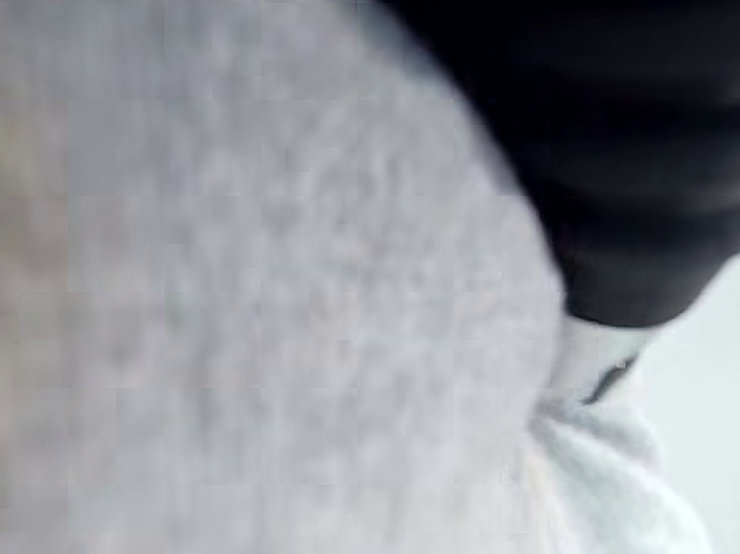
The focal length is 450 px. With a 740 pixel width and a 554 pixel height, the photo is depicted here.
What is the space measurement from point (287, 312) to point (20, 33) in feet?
0.175

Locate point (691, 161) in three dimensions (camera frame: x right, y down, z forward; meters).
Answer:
(0.063, -0.023, 0.090)

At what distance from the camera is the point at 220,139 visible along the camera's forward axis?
0.164 ft

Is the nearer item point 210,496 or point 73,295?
point 73,295

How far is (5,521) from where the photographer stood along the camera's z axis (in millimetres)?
32

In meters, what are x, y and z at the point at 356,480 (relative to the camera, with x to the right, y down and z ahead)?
(-0.003, 0.039, 0.085)

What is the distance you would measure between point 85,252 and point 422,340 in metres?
0.048

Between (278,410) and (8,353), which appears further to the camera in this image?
(278,410)

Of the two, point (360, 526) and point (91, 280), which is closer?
point (91, 280)

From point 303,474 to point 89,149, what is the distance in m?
0.062

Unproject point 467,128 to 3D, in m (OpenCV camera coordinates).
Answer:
(0.014, -0.021, 0.063)

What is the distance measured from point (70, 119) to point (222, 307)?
0.042m

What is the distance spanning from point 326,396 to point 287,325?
1.6 cm

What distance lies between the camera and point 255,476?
0.071m

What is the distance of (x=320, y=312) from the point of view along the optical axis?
0.205 ft

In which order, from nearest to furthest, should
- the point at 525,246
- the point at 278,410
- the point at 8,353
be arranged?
the point at 8,353, the point at 525,246, the point at 278,410

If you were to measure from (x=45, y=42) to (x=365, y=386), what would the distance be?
2.23 inches

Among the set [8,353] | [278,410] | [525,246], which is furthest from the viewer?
[278,410]

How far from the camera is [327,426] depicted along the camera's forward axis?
8.2 centimetres

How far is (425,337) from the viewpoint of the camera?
0.236 feet

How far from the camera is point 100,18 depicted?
0.033 meters

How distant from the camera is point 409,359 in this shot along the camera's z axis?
70 mm

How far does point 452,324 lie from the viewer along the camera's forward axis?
7.5 centimetres
